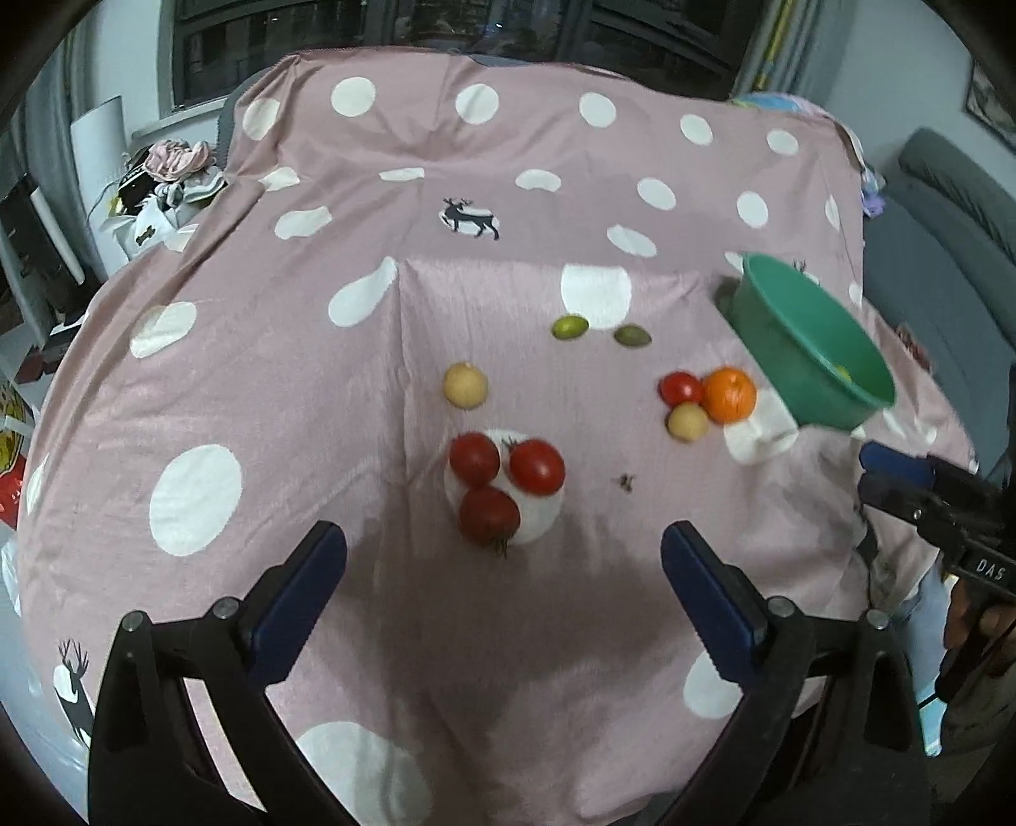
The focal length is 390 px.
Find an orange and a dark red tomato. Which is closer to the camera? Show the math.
Orange: pixel (731, 394), depth: about 24.7 cm
Dark red tomato: pixel (534, 462), depth: about 19.4 cm
Comparison: 19.4 < 24.7
Closer to the camera: dark red tomato
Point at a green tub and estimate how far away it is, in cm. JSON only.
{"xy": [830, 374], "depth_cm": 21.5}
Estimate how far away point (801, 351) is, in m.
0.230
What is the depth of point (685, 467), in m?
0.237
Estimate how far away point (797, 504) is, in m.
0.201
